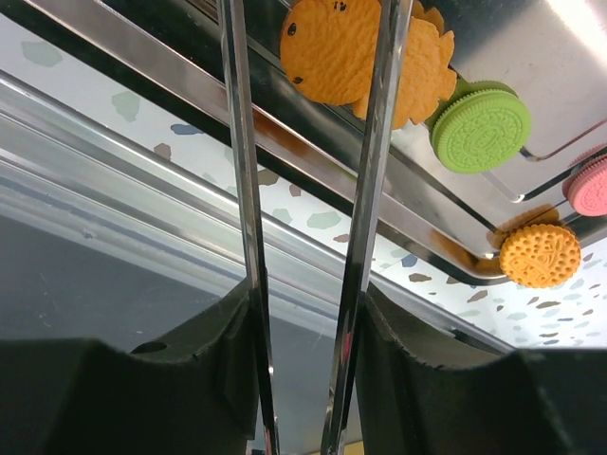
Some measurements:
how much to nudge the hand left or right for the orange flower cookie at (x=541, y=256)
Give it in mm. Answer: Right: 153 millimeters.
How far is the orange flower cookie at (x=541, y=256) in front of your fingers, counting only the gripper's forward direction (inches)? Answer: 2.5 inches.
